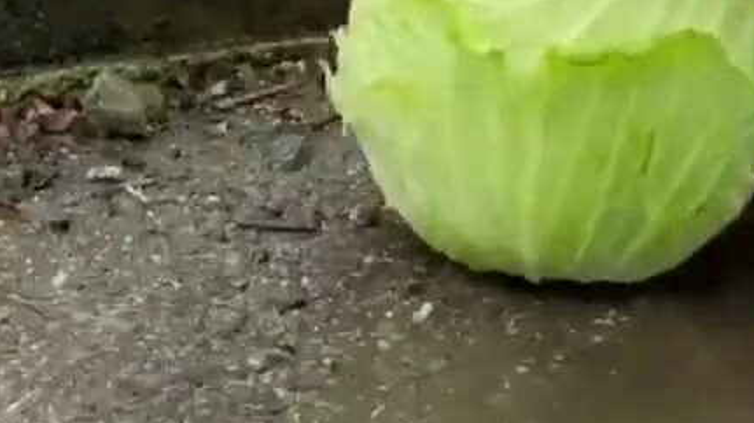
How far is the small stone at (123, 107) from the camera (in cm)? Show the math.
Endpoints: (81, 103), (166, 103)
Real size ≈ 8.2 cm
Apparent size = 166 - 81 = 85 px
Focal length ≈ 2490 px
Distance from the camera = focal length × real size / apparent size = 2490 × 8.2 / 85 = 240.2 cm
